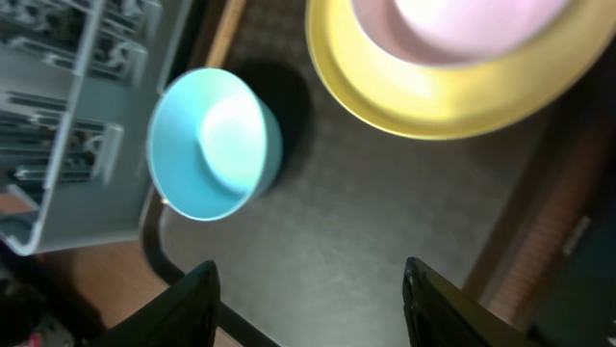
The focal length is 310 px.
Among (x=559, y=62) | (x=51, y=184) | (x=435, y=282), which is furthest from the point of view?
(x=51, y=184)

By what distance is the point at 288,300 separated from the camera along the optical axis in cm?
26.9

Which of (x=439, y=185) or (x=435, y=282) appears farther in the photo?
(x=439, y=185)

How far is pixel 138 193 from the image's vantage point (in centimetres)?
31.4

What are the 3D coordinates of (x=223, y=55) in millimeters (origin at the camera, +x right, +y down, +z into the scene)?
(-76, -109, 292)

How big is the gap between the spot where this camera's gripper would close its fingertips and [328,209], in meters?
0.16

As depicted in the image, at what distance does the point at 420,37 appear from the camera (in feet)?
0.73

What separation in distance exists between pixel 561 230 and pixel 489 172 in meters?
0.05

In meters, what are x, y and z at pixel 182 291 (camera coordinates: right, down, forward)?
(-0.029, 0.029, 0.074)

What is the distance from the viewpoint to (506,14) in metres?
0.20

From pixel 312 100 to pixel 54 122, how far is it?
0.756 ft

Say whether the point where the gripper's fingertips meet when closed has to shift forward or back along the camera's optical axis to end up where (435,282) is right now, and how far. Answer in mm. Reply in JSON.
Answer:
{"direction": "back", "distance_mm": 20}

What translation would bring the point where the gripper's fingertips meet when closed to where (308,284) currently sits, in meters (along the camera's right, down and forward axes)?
(0.003, 0.059, 0.166)

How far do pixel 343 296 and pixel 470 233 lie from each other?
107 mm

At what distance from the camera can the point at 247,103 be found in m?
0.28

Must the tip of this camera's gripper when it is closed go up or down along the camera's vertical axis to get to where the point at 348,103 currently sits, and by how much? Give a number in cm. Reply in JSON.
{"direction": "up", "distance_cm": 8.5}

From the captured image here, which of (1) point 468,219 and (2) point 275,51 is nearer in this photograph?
(1) point 468,219

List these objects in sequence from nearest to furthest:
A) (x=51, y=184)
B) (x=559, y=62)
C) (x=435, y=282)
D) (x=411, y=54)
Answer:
1. (x=435, y=282)
2. (x=559, y=62)
3. (x=411, y=54)
4. (x=51, y=184)

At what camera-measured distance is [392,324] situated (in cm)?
23.3

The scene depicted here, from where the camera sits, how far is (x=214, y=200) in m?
0.27

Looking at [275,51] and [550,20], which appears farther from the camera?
[275,51]

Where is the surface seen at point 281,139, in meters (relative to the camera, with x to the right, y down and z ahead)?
(-0.020, -0.028, 0.270)

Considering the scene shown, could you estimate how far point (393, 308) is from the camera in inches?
9.17

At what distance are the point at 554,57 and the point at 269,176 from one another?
20.1 centimetres

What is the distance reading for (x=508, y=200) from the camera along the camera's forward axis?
0.665 feet

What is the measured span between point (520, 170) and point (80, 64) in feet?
1.04

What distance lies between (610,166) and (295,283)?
0.23 metres
